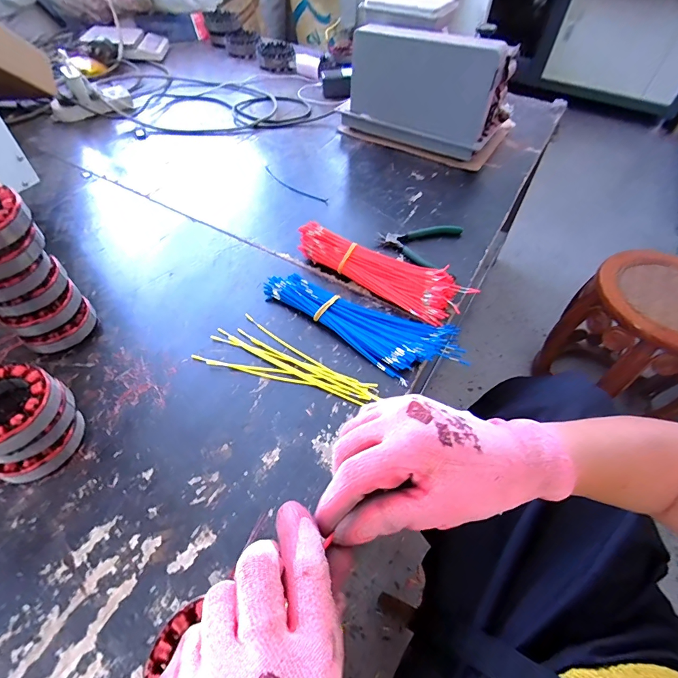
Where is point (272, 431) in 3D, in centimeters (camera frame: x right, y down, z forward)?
(-7.6, 10.5, 42.7)

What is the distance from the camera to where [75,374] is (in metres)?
0.469

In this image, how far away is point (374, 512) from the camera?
0.681 feet

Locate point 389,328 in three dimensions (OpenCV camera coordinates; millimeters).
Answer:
(68, -14, 504)

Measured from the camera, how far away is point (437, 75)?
0.709 m

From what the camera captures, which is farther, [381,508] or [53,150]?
[53,150]

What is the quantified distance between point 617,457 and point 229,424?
1.195 feet

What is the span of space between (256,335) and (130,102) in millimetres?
786

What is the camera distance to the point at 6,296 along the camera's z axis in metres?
0.409

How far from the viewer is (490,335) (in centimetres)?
122.6

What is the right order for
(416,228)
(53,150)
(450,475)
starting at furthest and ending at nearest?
(53,150) → (416,228) → (450,475)

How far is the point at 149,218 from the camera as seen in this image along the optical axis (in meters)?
0.662

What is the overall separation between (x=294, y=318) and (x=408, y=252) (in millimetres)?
220

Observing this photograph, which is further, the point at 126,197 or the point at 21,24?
the point at 21,24

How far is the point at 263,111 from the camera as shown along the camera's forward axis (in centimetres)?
93.5

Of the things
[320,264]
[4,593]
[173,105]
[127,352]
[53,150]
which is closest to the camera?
[4,593]

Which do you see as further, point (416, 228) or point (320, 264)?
point (416, 228)

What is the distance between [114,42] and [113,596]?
1359 mm

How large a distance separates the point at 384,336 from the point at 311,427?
5.96 inches

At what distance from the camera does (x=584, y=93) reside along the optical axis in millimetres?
1987

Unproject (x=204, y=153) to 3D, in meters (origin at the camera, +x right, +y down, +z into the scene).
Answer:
(-0.291, -0.401, 0.813)

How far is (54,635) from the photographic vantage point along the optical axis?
312 mm

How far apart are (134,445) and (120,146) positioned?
712 mm
